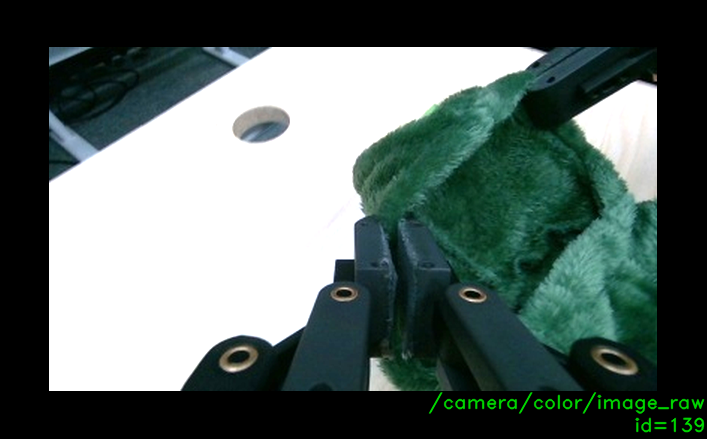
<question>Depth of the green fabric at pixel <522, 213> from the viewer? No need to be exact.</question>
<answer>About 15 centimetres.</answer>
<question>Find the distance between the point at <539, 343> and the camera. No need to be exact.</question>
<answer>About 6 centimetres.</answer>
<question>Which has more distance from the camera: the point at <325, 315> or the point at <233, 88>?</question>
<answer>The point at <233, 88>.</answer>
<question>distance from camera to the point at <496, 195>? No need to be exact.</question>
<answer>About 15 centimetres.</answer>
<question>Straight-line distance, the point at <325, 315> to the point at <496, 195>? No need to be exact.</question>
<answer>About 11 centimetres.</answer>
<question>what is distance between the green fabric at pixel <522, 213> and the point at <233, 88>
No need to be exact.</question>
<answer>About 28 centimetres.</answer>
